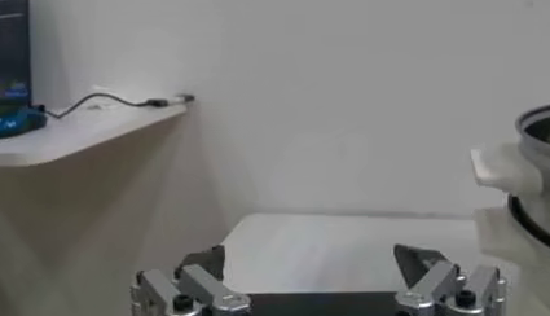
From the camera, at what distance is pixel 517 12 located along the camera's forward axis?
1.903ft

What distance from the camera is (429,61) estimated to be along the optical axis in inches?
25.00

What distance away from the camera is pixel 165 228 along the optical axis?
873 millimetres

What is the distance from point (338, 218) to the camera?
0.724m

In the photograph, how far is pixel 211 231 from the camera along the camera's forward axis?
0.840 metres

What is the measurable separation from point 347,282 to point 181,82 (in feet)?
1.506

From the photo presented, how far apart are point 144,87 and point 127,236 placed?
0.322m

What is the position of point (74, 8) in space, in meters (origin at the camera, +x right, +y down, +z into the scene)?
(-0.377, -0.280, 0.803)

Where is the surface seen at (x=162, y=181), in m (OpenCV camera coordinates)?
(-0.221, 0.047, 0.844)

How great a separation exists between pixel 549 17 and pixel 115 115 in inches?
25.60

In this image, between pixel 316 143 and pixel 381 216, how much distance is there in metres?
0.166

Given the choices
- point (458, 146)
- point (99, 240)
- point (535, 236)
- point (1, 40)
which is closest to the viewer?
point (535, 236)

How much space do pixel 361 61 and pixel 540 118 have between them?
1.043 ft

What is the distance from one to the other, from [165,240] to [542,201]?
728 mm

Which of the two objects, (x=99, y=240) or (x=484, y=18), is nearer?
(x=484, y=18)

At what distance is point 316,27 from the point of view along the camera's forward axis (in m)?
0.674

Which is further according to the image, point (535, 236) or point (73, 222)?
point (73, 222)

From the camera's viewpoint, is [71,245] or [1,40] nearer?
[1,40]

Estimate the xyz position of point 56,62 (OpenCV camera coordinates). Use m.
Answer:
(-0.431, -0.187, 0.846)

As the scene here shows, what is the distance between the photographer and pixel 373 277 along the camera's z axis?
0.546m

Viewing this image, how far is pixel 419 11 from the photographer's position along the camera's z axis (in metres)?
0.620

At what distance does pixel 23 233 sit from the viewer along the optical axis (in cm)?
100.0

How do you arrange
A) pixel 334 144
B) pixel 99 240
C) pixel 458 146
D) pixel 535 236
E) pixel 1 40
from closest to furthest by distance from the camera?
pixel 535 236, pixel 458 146, pixel 334 144, pixel 1 40, pixel 99 240
